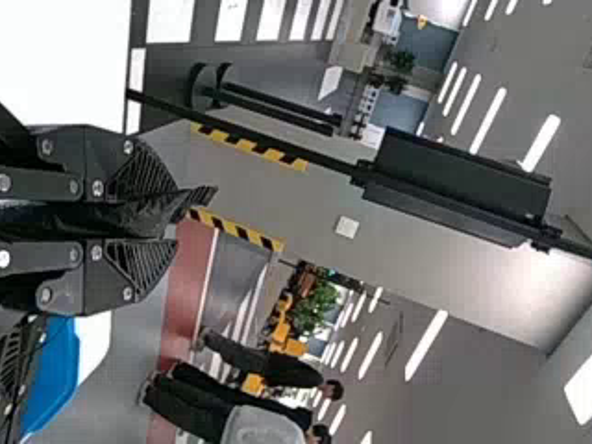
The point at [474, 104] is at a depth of 7.10 meters.
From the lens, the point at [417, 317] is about 5.79 meters away.
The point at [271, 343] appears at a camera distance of 9.91 meters.
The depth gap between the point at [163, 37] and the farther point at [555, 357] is 0.57 meters.
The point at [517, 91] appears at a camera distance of 5.02 meters.
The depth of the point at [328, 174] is 2.41 meters.
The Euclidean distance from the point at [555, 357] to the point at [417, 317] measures 3.35 meters.
